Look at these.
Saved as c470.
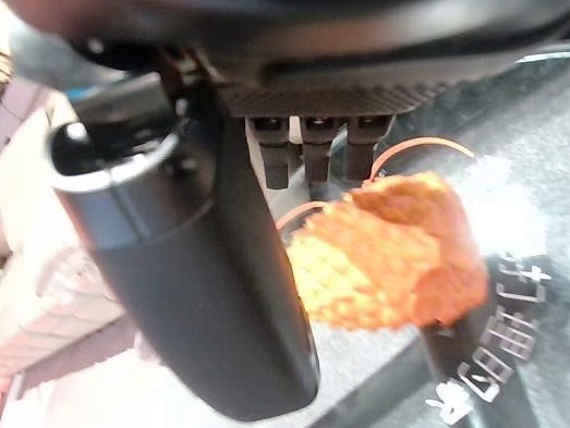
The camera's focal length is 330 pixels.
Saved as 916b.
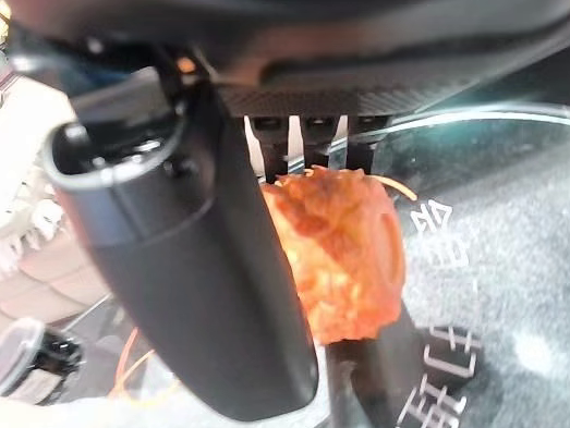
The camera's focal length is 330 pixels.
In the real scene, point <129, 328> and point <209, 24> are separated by 0.327 meters, point to point.
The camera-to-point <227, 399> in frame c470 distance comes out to 0.085 meters.
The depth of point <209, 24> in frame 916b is 0.045 meters.
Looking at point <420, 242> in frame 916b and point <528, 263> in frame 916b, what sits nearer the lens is point <528, 263> in frame 916b.
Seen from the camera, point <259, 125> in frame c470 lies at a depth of 0.118 meters.
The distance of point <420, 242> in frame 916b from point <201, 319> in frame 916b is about 0.162 meters.
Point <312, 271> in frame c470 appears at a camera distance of 0.222 meters.
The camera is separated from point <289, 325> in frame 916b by 0.081 meters.
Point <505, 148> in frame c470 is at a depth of 0.229 meters.
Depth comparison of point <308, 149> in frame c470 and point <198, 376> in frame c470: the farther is point <308, 149> in frame c470.
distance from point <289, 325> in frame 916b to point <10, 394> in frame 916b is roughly 0.330 meters
